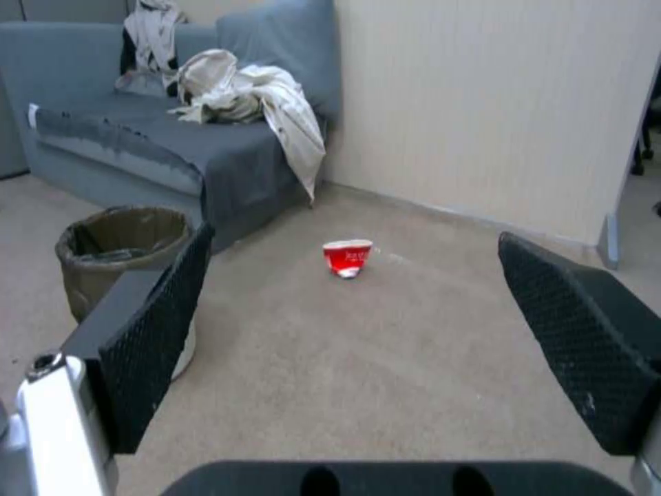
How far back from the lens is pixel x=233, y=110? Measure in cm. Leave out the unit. 131.5
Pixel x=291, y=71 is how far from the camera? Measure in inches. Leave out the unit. 57.1
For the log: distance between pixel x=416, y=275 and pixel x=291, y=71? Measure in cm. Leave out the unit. 85.9
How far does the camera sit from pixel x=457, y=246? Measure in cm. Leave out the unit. 124.7
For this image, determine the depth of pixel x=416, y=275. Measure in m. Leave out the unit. 1.089
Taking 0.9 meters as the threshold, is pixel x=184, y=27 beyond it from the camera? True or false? true
